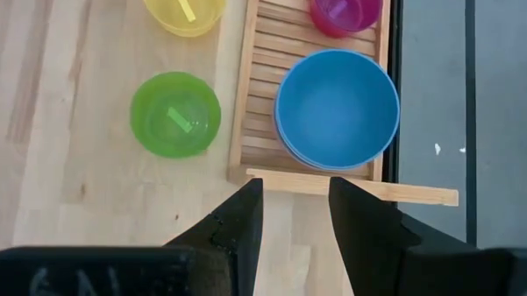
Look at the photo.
fingertip distance (the light green bowl at pixel (175, 113)) - 14 inches
fingertip-to-blue bowl at pixel (338, 99) distance - 12 inches
required lateral move for the yellow bowl at pixel (185, 3) - left
fingertips to the yellow bowl at pixel (185, 3) along approach axis - 15 inches
tool-frame up/down offset to the yellow bowl at pixel (185, 3) - 4 inches up
